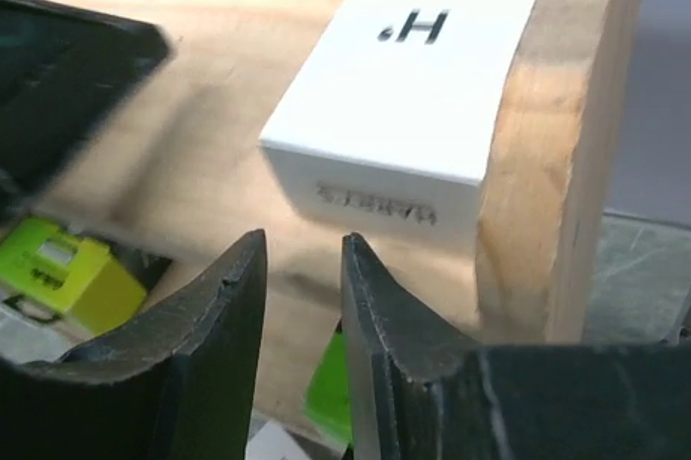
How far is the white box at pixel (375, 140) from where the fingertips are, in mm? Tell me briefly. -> The white box at pixel (375, 140) is located 35 mm from the end effector's fingertips.
